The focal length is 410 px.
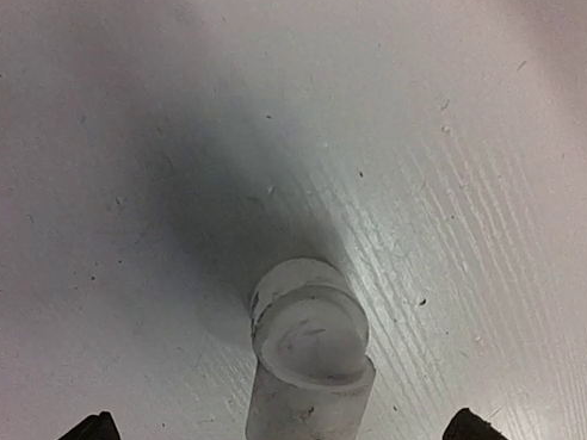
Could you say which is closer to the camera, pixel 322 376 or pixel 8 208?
pixel 322 376

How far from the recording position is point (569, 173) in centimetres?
15.1

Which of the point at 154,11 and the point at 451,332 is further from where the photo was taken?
the point at 451,332

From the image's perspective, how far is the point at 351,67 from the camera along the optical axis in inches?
5.33

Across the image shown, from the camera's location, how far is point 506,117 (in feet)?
0.473

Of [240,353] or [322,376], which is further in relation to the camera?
[240,353]

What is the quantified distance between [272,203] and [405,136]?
54 millimetres

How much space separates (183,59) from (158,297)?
3.40 inches

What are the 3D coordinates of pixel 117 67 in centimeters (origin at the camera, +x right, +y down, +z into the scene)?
(-6.2, -5.4, 12.7)

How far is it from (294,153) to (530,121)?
0.326ft

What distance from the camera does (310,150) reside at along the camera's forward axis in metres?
0.139

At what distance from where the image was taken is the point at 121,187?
135 millimetres

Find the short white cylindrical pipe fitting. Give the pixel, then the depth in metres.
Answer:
(309, 379), 0.097 metres

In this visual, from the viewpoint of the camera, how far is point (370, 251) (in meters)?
0.148

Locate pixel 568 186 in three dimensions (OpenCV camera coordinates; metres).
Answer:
(0.122, -0.016, 0.152)

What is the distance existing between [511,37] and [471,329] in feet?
0.406

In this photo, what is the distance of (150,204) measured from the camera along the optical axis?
0.137 metres

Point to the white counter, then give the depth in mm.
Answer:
(512, 135), 146 mm

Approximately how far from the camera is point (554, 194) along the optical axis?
15.2cm
